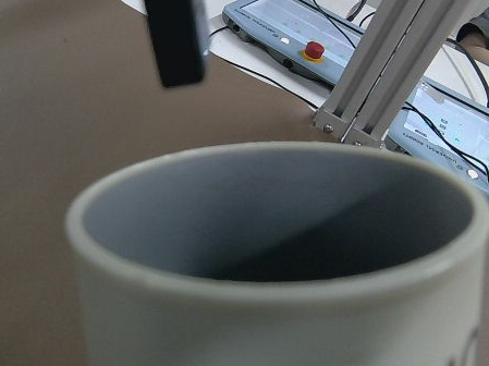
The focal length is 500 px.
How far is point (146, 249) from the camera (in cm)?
13.1
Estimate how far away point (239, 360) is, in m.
0.079
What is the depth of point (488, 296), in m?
0.403
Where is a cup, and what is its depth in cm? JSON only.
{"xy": [249, 267], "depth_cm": 14.8}
